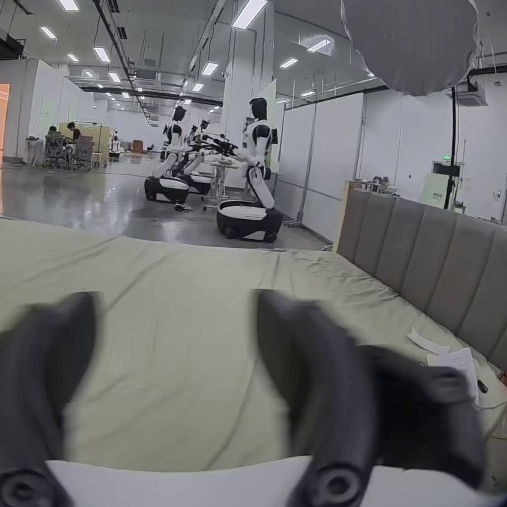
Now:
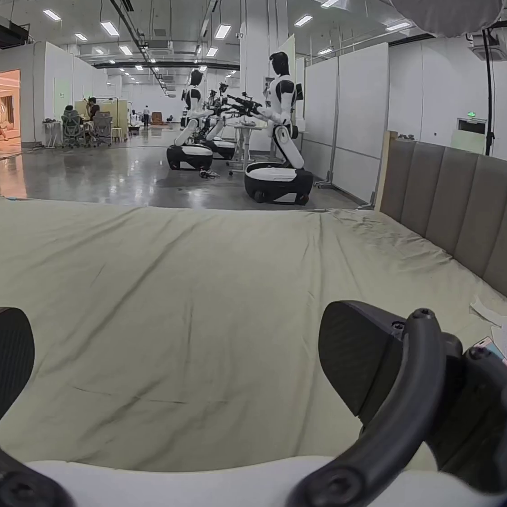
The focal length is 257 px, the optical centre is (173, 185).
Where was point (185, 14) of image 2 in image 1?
[175, 48]
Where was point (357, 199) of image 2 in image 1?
[324, 239]
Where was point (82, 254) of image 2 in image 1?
[67, 274]
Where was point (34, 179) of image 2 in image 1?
[12, 196]
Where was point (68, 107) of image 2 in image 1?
[52, 128]
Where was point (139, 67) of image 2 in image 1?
[125, 94]
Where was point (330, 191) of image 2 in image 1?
[299, 230]
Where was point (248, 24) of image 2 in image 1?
[234, 63]
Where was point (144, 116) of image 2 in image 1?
[126, 143]
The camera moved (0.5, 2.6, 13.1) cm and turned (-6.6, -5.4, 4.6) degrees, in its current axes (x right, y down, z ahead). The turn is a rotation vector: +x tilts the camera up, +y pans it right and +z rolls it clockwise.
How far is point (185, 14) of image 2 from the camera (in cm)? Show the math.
Same point in image 1: (175, 48)
Lens distortion: too large to triangulate
Estimated depth ~ 743.8 cm
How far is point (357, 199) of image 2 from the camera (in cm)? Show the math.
Same point in image 1: (324, 239)
Lens distortion: too large to triangulate
Estimated depth ~ 252.9 cm
